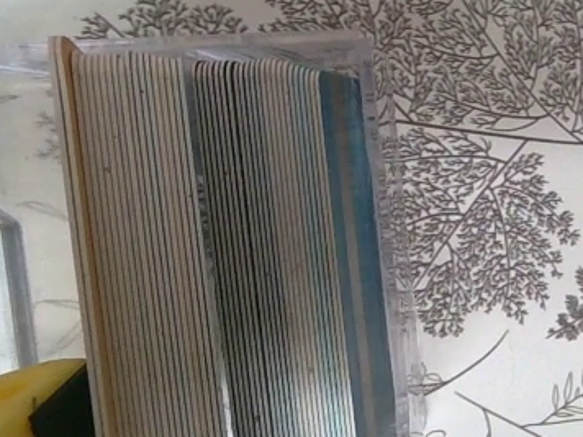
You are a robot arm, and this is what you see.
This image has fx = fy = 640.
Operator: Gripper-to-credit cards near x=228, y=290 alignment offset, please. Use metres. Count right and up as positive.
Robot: [-0.022, 0.015]
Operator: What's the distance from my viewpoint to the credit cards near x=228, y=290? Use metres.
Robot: 0.089
